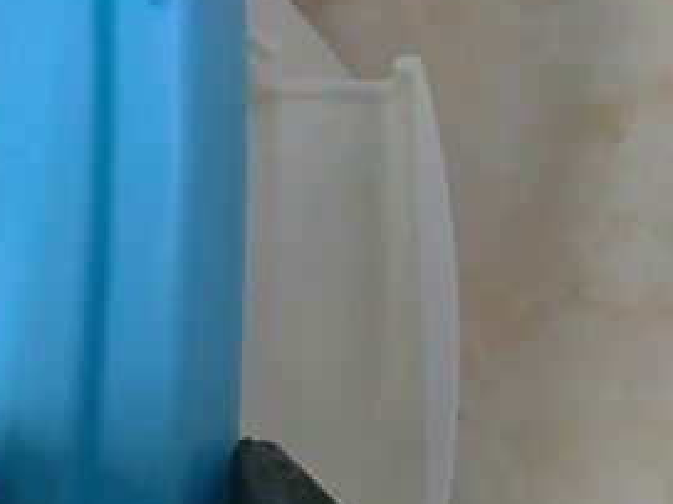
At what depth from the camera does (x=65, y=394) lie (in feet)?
0.430

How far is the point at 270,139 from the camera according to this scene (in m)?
0.177

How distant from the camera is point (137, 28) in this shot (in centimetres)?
14.5

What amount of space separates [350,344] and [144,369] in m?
0.057

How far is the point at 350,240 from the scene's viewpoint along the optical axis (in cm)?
18.5

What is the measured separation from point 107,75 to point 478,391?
187mm

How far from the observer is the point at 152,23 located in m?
0.144

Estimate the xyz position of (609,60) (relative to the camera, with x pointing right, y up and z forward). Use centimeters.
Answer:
(7.2, 5.1, 31.1)

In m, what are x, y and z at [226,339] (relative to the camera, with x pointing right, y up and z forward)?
(-0.015, -0.011, 0.138)

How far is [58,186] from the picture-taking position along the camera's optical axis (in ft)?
0.459

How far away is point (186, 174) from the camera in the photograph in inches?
5.46

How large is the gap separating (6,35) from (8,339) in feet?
0.163

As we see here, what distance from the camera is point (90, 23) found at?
14.5cm

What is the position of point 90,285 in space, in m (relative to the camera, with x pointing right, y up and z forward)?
(-0.032, -0.004, 0.135)

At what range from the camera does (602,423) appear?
0.293 m
